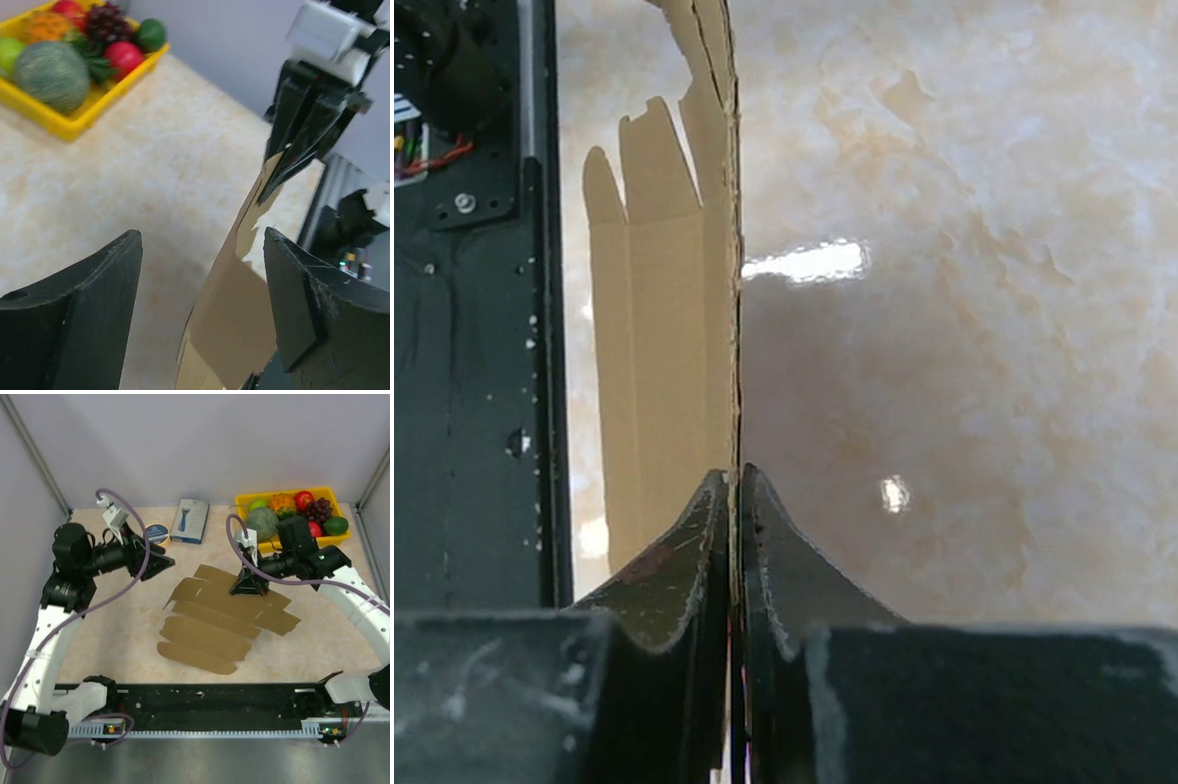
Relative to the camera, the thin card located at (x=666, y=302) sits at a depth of 43 centimetres.
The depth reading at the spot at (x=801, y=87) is 46 centimetres.
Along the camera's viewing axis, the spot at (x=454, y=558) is 41 centimetres out.
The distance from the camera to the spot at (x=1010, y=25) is 45 centimetres.
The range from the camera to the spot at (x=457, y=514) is 42 centimetres.
